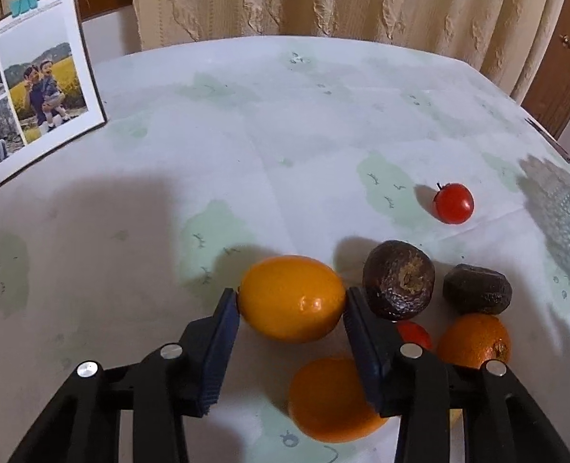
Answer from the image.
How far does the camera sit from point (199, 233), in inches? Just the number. 6.3
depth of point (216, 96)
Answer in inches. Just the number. 9.7
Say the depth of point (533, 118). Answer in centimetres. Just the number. 33.1
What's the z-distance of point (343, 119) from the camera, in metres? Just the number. 0.237
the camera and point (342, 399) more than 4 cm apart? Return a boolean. true
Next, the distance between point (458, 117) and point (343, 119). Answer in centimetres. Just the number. 15.2
